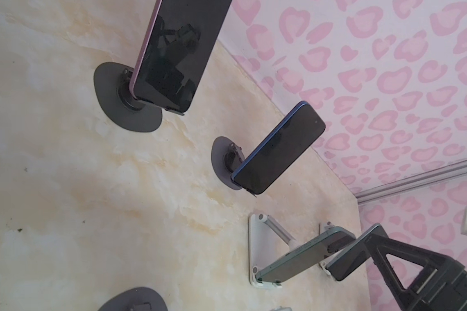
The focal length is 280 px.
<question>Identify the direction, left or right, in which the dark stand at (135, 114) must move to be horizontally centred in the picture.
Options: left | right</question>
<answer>right</answer>
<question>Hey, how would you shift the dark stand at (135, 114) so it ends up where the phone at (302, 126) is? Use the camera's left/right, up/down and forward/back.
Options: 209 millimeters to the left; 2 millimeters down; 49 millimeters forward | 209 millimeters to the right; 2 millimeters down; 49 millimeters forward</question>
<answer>209 millimeters to the right; 2 millimeters down; 49 millimeters forward</answer>
